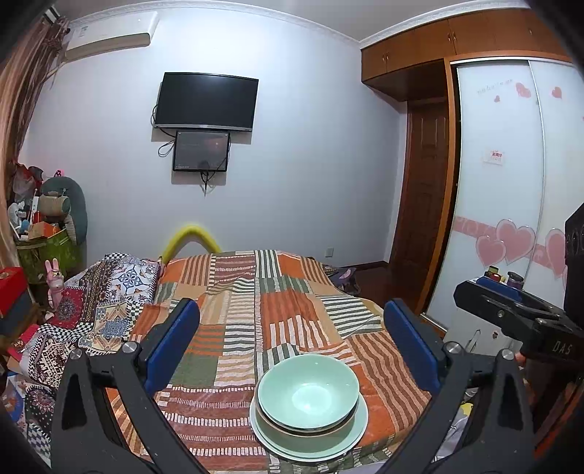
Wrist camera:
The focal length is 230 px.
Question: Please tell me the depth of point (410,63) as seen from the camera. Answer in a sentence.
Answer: That's 1.24 m.

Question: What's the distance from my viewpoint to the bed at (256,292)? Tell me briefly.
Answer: 0.76 m from the camera.

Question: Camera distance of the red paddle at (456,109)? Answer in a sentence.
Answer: I'd need a view that shows the red paddle, and this one doesn't.

